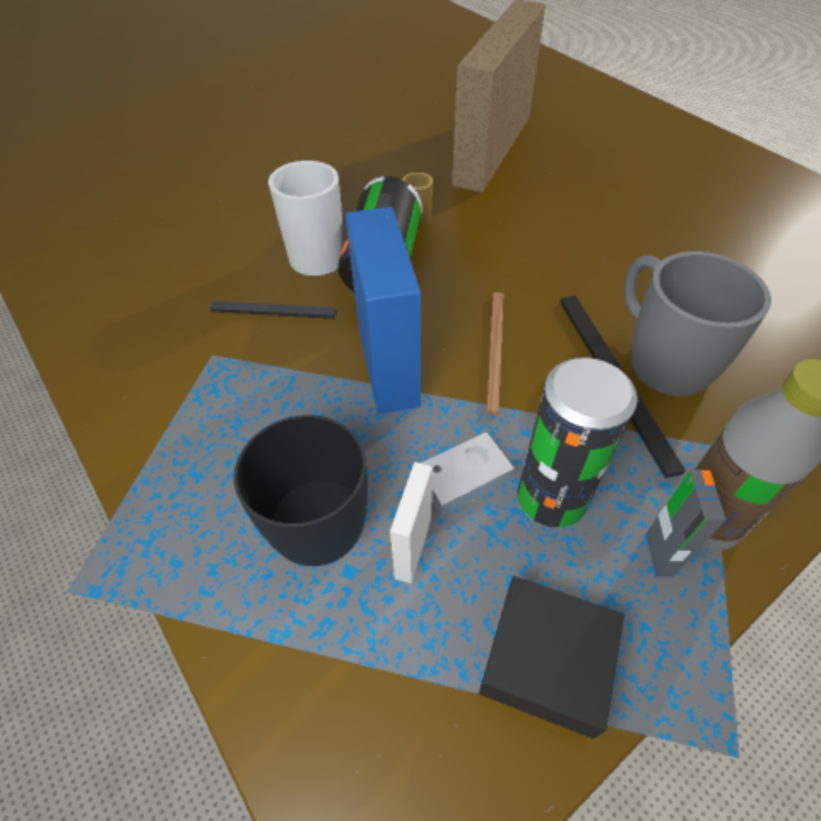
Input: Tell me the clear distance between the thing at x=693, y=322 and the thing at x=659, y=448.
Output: ~1.2cm
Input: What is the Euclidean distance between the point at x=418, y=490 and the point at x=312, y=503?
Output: ~11.3cm
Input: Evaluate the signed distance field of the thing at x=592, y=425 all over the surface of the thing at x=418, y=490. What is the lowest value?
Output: ~6.8cm
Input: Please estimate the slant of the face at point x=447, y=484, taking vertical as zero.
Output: ~90 deg
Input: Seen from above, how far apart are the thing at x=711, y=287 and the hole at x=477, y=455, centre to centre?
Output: ~21.4cm
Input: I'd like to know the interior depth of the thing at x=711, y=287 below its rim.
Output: ~8.6cm
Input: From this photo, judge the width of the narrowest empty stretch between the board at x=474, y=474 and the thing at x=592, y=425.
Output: ~0.7cm
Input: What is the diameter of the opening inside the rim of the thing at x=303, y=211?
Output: ~5.7cm
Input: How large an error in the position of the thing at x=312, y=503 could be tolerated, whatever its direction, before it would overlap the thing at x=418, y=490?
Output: ~2.7cm
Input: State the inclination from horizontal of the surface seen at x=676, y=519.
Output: ~90 deg
